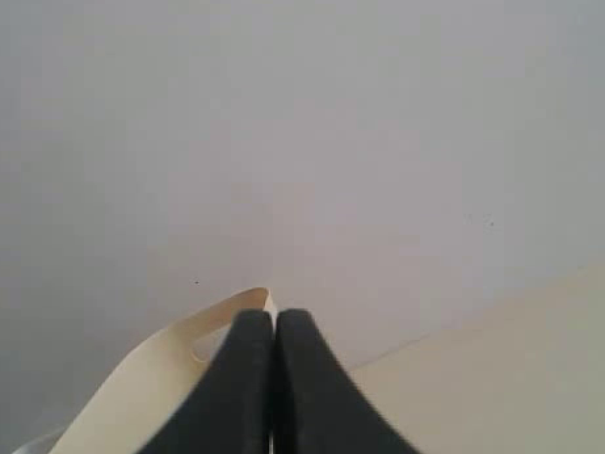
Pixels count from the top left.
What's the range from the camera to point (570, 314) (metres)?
It's 0.600 metres away.
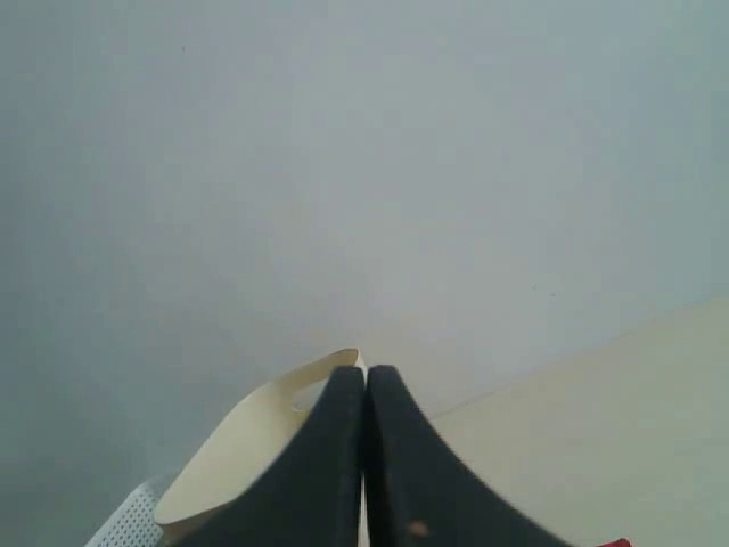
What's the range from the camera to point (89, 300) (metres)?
It's 0.708 metres away.
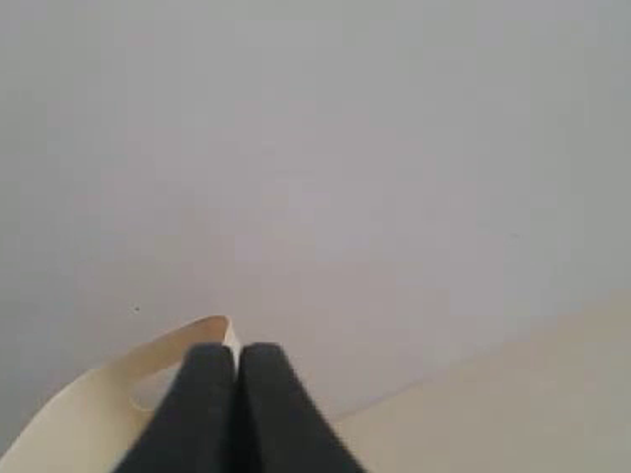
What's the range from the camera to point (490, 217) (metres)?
It's 0.655 metres away.
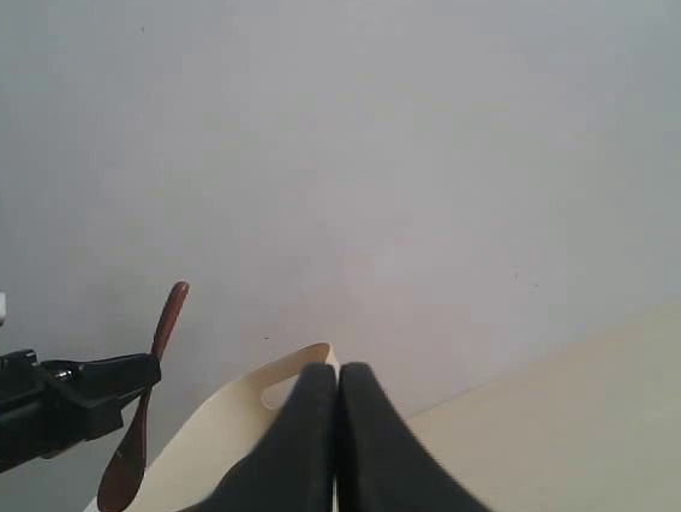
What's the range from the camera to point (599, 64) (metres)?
It's 0.575 metres away.
